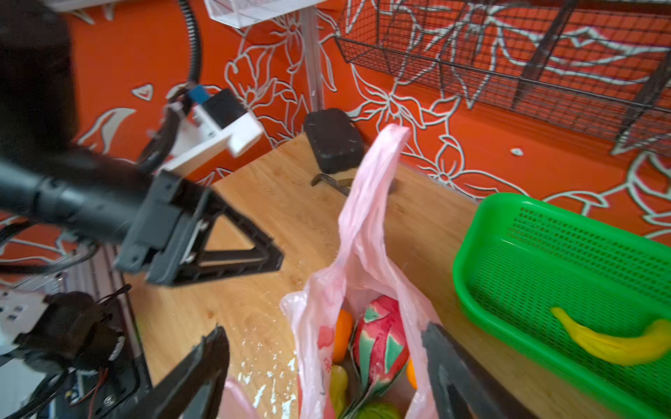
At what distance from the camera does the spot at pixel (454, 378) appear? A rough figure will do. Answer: 0.07 m
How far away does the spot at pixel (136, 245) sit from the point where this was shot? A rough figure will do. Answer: 0.14 m
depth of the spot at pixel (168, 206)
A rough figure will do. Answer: 0.15 m
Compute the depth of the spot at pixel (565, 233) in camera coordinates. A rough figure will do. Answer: 0.42 m
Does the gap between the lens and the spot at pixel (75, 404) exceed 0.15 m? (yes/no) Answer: Yes
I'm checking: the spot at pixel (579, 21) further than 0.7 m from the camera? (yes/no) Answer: No
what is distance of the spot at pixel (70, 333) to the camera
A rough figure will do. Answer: 0.33 m
